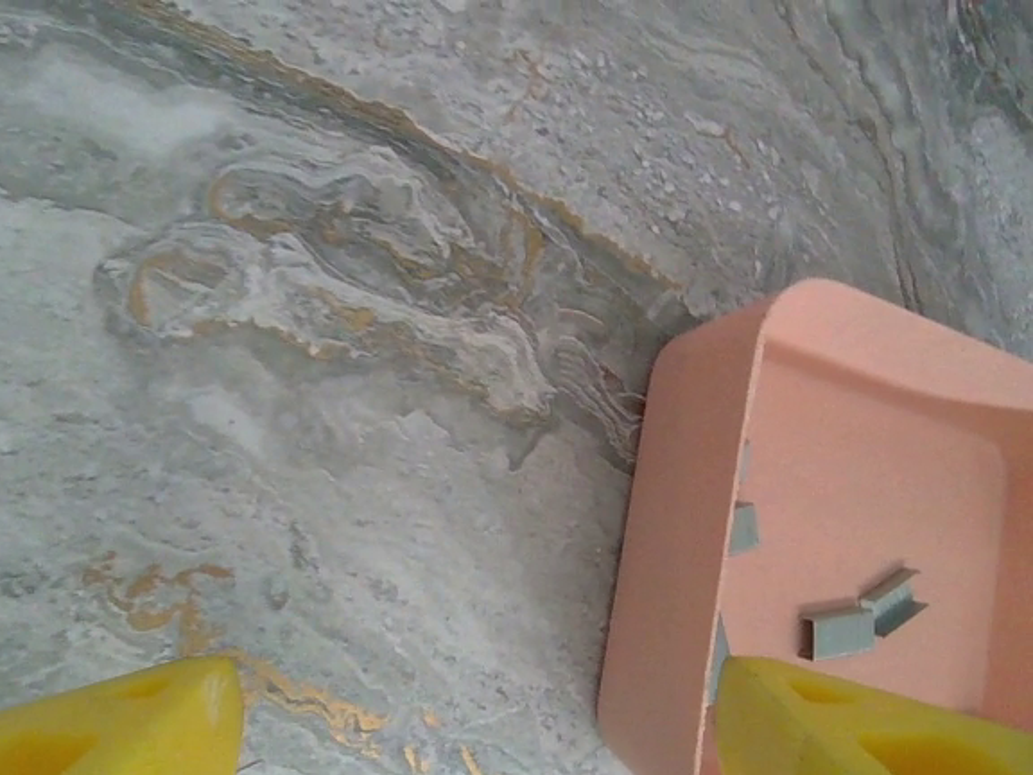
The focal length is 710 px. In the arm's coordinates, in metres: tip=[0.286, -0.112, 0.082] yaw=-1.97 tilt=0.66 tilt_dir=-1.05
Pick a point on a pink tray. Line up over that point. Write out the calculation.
Pink tray: at (886, 422)
Spot straight below the gripper: (343, 607)
Gap right in the picture ≈ 0.179 m
Gap up in the picture ≈ 0.046 m
Picture right, in the arm's axes = (cos(yaw), sin(yaw)) = (cos(-1.97), sin(-1.97)) = (-0.389, -0.921)
Picture up, in the arm's axes = (-sin(yaw), cos(yaw)) = (0.921, -0.389)
Move = gap right × picture right + gap up × picture up = 0.179 × (-0.389, -0.921) + 0.046 × (0.921, -0.389) = (-0.027, -0.183) m
Goal = tip + move = (0.286, -0.112) + (-0.027, -0.183) = (0.259, -0.295) m
Distance to move = √((-0.027)² + (-0.183)²) = 0.185 m
Lined up before moving (within 0.02 m)? 0.185 ≥ 0.02, so no
